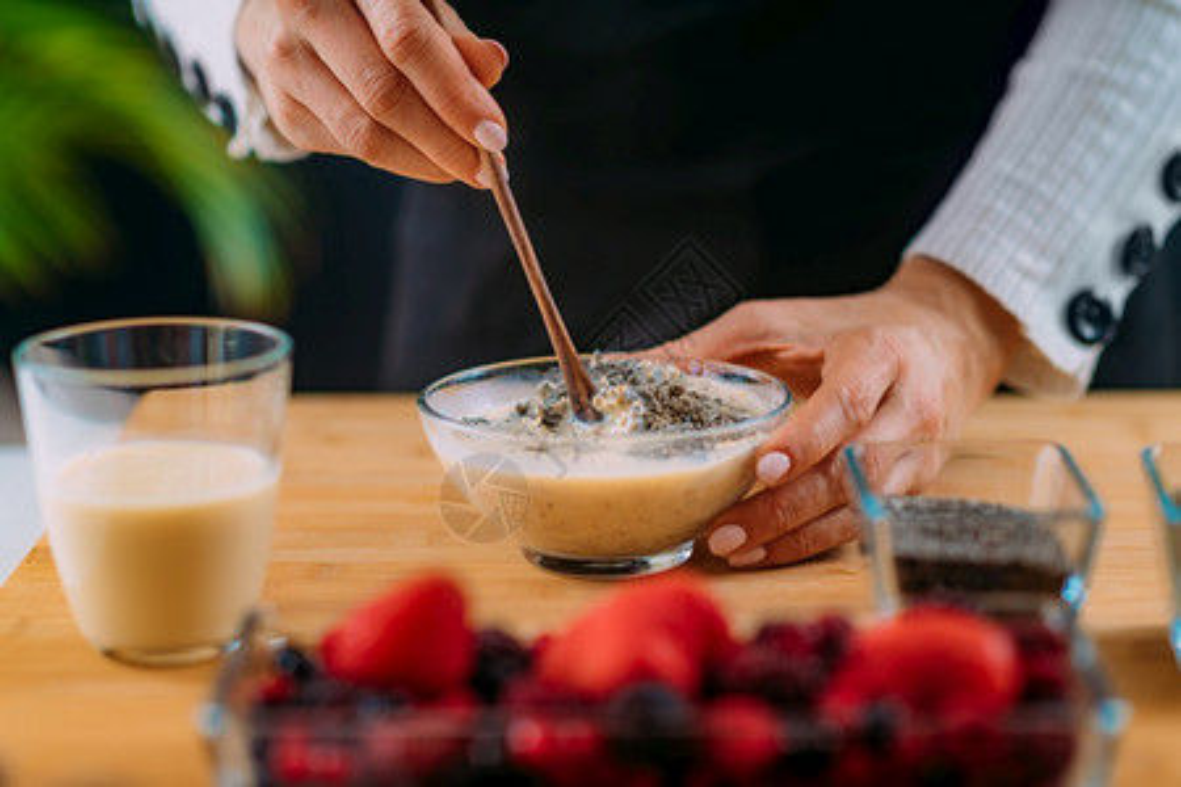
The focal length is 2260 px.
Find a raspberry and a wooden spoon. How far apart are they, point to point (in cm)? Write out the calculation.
Raspberry: pixel (772, 675), depth: about 55.3 cm
Wooden spoon: pixel (541, 292), depth: about 75.6 cm
Difference across the image: about 12.0 cm
Depth difference = 75.6 - 55.3 = 20.3 cm
Total distance = sqrt(difference across the image^2 + depth difference^2) = sqrt(12.0^2 + 20.3^2) = 23.6 cm
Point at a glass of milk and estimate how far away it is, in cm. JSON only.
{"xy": [158, 476], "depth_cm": 67.3}
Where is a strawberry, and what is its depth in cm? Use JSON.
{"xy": [930, 665], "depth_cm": 54.5}
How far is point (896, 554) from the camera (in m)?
0.648
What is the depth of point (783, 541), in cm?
75.3
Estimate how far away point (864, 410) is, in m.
0.776
